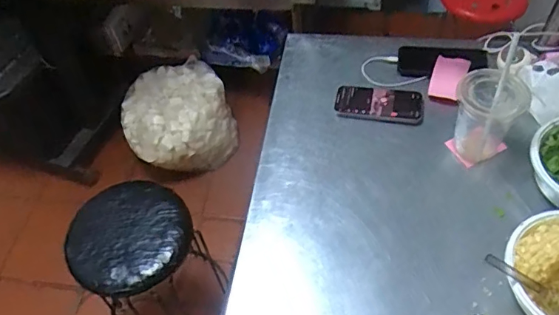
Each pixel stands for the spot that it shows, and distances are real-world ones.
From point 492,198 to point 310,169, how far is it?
0.281 m

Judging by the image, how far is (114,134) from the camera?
173.1 cm

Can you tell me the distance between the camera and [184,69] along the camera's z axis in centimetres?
190.1

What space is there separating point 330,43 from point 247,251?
50.0 cm

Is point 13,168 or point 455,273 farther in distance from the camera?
point 13,168

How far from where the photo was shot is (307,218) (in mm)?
731

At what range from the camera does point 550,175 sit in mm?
699

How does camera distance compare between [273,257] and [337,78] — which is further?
[337,78]

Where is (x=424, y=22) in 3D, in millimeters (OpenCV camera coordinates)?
(648, -602, 2169)

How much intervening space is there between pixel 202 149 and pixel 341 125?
99.4cm

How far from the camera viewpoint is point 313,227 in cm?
72.0

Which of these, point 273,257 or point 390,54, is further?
point 390,54

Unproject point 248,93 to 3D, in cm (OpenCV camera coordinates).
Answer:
(-13.1, -27.3, 207.5)

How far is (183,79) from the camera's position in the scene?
1860 millimetres

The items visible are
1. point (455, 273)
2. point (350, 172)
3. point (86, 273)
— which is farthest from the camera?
point (86, 273)

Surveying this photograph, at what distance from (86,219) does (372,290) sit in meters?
0.755

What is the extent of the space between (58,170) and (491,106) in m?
1.516

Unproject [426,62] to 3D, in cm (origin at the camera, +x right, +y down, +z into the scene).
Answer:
(27.9, -18.1, 92.4)

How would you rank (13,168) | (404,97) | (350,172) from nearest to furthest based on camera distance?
(350,172) < (404,97) < (13,168)

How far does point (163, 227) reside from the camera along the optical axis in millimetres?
1115

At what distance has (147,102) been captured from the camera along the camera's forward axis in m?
1.731

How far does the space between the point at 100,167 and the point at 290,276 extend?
1.251 meters

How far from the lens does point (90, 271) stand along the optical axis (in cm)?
104.1
